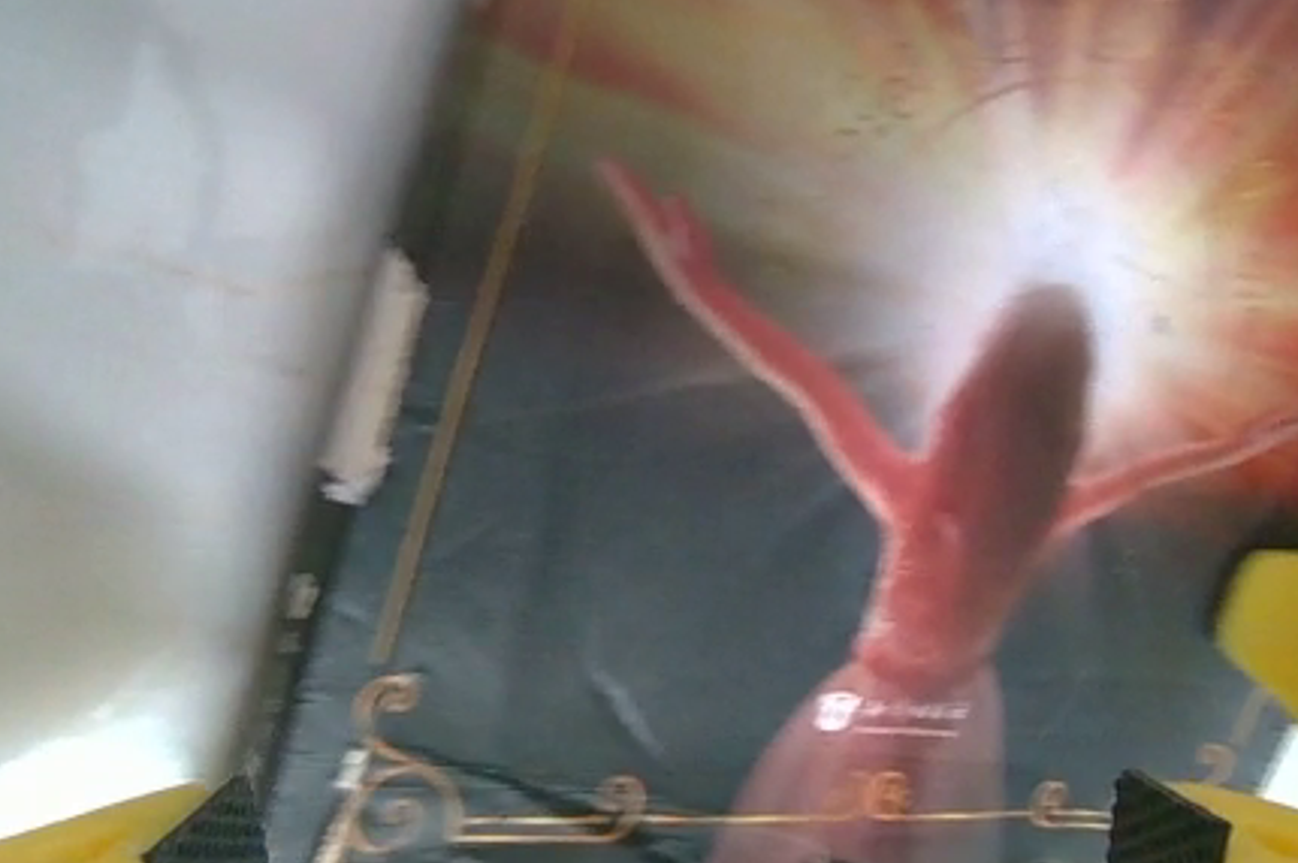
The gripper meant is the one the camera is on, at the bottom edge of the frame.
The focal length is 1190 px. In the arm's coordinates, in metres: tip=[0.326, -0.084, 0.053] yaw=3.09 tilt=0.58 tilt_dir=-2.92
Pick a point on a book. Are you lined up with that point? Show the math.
Book: pixel (997, 110)
Spot straight below the gripper: (536, 695)
Error right in the picture ≈ 0.055 m
Error up in the picture ≈ 0.053 m
Picture right, in the arm's axes = (cos(yaw), sin(yaw)) = (cos(3.09), sin(3.09)) = (-0.999, 0.052)
Picture up, in the arm's axes = (-sin(yaw), cos(yaw)) = (-0.052, -0.999)
Move = error right × picture right + error up × picture up = 0.055 × (-0.999, 0.052) + 0.053 × (-0.052, -0.999) = (-0.058, -0.050) m
Target = tip + move = (0.326, -0.084) + (-0.058, -0.050) = (0.268, -0.134) m
Distance to move = √((-0.058)² + (-0.050)²) = 0.077 m
Lined up (within 0.02 m)? 0.077 ≥ 0.02, so no
